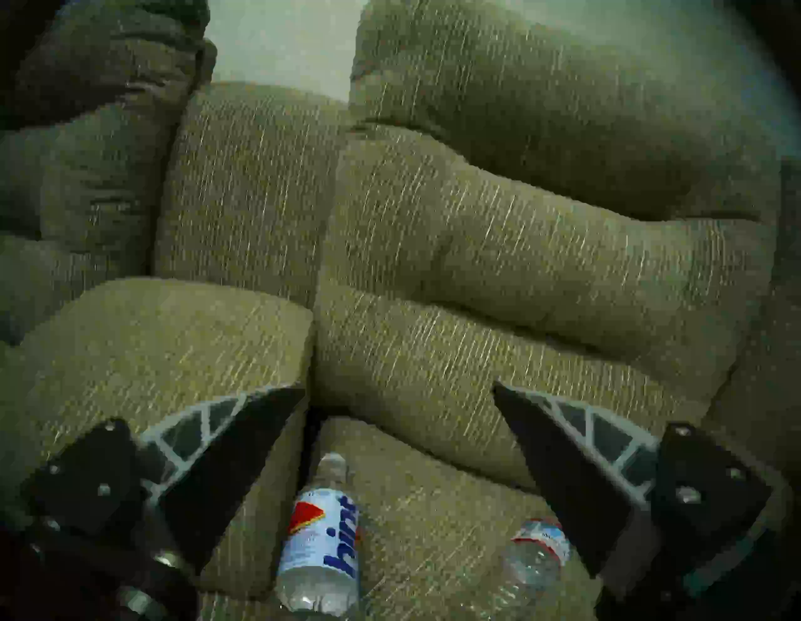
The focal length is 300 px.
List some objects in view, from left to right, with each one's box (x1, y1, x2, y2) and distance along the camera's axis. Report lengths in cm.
- beige fabric couch: [0, 0, 801, 621]; 38.0 cm
- hint water bottle: [275, 453, 359, 619]; 19.8 cm
- hint water bottle: [447, 519, 570, 621]; 25.9 cm

